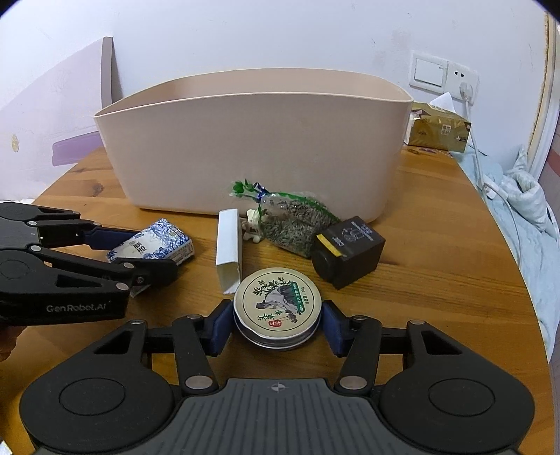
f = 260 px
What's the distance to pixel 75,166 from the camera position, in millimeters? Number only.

407

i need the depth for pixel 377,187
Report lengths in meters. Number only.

0.190

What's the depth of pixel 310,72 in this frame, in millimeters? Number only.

288

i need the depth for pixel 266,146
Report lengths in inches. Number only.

6.6

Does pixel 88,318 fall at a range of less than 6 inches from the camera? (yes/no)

yes

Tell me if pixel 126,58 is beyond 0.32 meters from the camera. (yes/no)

yes

